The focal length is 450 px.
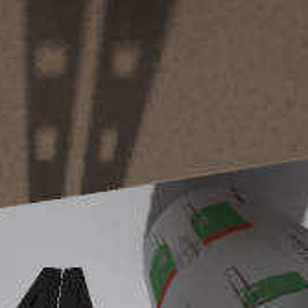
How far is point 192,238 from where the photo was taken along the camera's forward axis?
0.545ft

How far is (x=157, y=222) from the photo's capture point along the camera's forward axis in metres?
0.208

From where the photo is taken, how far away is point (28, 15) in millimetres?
110

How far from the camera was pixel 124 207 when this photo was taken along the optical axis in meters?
0.214

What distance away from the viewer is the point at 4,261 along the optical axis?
0.211 m

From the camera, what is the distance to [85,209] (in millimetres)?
212
